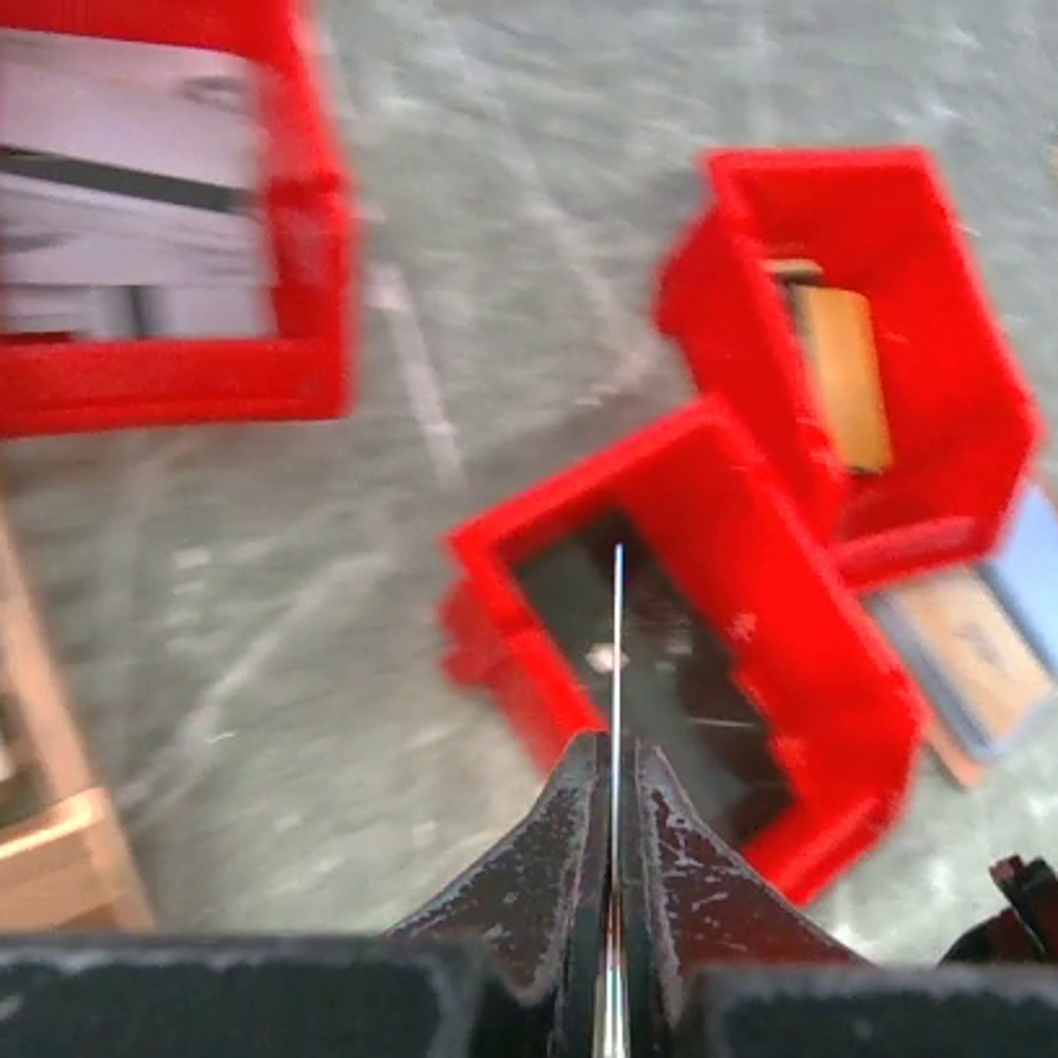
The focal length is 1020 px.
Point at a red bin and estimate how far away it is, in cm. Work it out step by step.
Pixel: (869, 213)
Edge pixels: (758, 151), (930, 568)
Size in pixels = sqrt((930 - 758)**2 + (568 - 151)**2) = 451 px
Actual size ~ 18.7 cm
Distance = focal length * actual size / size in pixels = 1020 * 18.7 / 451 = 42.3 cm
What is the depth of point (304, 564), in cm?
36.8
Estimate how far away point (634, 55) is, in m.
0.49
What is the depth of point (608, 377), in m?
0.44
